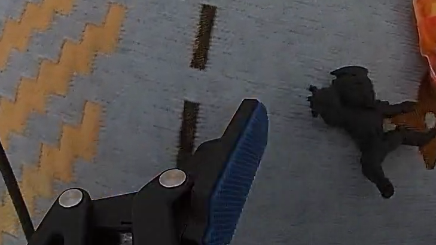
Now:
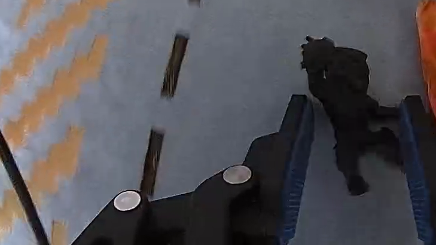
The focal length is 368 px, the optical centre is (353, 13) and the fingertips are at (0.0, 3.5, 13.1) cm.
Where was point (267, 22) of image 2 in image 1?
[290, 0]
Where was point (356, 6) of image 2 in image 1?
out of view
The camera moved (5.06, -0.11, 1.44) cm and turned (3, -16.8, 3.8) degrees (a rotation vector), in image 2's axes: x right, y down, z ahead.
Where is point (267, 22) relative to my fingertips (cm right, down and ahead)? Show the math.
In image 1: (290, 0)
Lens distortion: small
Without the rotation = (290, 0) rotated by (-3, 16.8, -3.8) degrees = (399, 20)
Parallax in x = 399 - 267 = 132 px
Pixels from centre = 399 - 353 = 46 px
Depth = (focal length · move right - pixels from centre · move ahead) / parallax = (368 · 5.06 - 46 · 1.44) / 132 = (1862.08 - 66.24) / 132 = 1795.84 / 132 = 13.6 cm
Right of the camera = (x - centre x) · depth / focal length = (267 - 353) · 13.6 / 368 = -3.2 cm
Down from the camera = (y - centre y) · depth / focal length = (22 - 13) · 13.6 / 368 = 0.3 cm
Offset = (right, down, depth) - fingertips = (-3.2, 0.3, 13.6) - (0.0, 3.5, 13.1) = (-3.2, -3.2, 0.5) cm
Is that point where the fingertips would close? no
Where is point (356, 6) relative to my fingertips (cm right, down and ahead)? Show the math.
In image 1: out of view, so can't triangulate
Depth by eye ≈ 14.5 cm
Right of the camera = (x - centre x) · depth / focal length = (356 - 353) · 14.5 / 368 = 0.1 cm
Down from the camera = (y - centre y) · depth / focal length = (6 - 13) · 14.5 / 368 = -0.3 cm
Offset = (right, down, depth) - fingertips = (0.1, -0.3, 14.5) - (0.0, 3.5, 13.1) = (0.1, -3.8, 1.4) cm
Is that point where the fingertips would close? no
